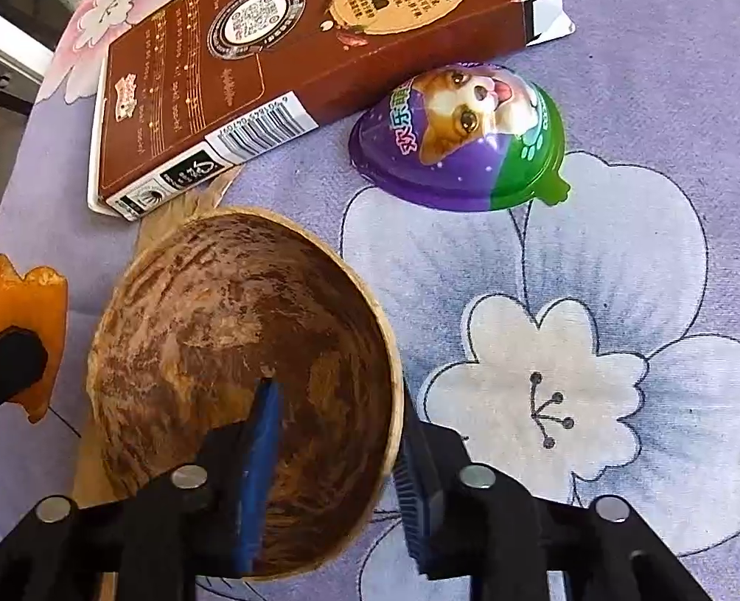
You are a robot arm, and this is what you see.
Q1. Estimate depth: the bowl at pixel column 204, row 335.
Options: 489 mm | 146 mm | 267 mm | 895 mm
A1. 146 mm

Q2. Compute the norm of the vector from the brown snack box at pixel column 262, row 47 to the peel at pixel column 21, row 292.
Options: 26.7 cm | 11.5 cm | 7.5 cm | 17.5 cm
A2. 11.5 cm

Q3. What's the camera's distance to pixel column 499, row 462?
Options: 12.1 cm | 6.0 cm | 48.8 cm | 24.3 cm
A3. 12.1 cm

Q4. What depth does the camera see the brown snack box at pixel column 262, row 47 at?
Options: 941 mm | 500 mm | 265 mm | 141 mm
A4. 141 mm

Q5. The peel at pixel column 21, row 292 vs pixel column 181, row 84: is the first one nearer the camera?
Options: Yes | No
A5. Yes

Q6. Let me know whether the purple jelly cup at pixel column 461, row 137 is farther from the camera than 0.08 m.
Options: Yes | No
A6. Yes

